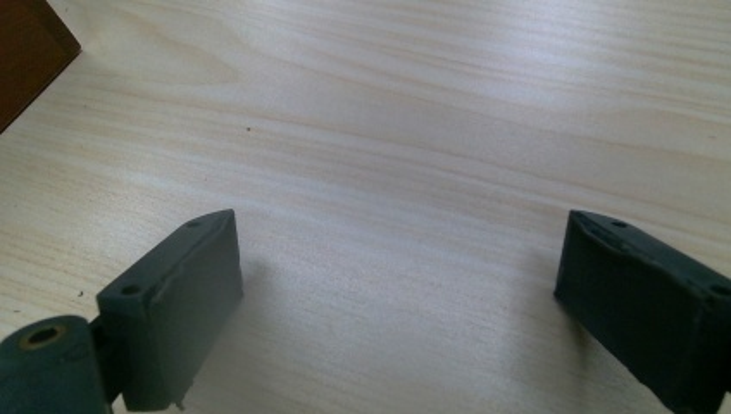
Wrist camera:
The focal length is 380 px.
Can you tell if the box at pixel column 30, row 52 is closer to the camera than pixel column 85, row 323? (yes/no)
No.

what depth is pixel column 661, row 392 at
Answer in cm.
6.1

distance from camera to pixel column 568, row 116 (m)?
0.129

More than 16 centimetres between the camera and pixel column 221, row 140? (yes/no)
No.

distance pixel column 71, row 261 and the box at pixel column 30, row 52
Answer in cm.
7.9

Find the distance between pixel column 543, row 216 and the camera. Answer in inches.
4.4

